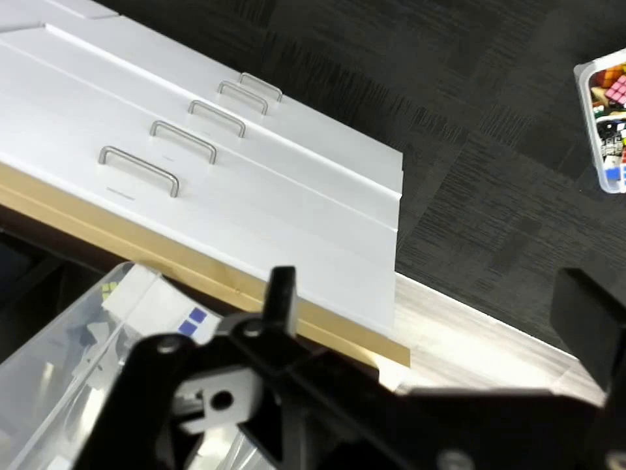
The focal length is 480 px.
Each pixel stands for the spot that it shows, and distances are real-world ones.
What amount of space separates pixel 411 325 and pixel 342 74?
0.864 metres

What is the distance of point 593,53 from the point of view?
116.1 cm

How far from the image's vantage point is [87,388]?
40.0 centimetres

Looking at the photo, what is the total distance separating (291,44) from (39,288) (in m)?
0.996

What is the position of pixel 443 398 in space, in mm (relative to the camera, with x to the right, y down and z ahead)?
(26, 33, 94)

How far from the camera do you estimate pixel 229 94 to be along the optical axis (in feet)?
3.527

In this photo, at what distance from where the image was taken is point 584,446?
0.246 feet

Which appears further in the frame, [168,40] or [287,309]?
[168,40]

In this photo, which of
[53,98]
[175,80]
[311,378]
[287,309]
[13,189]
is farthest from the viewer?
[175,80]

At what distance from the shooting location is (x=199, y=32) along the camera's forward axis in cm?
132.4

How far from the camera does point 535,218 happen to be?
4.533 feet

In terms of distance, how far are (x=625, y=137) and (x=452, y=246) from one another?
21.44 inches

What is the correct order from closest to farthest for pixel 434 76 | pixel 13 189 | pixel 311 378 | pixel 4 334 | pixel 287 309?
pixel 311 378, pixel 287 309, pixel 4 334, pixel 13 189, pixel 434 76

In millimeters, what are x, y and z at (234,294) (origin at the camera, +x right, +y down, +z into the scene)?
(-90, 69, 559)

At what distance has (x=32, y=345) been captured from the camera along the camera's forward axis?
396 mm

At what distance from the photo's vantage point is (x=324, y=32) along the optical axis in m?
1.263

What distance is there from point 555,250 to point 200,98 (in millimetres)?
1103

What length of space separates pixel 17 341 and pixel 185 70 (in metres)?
0.775

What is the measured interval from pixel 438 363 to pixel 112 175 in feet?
4.527

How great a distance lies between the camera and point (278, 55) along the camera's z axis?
1.311 m

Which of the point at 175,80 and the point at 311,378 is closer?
the point at 311,378

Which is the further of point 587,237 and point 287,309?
point 587,237

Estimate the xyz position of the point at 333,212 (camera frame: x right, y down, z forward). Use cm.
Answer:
(3.6, -3.9, 81.9)
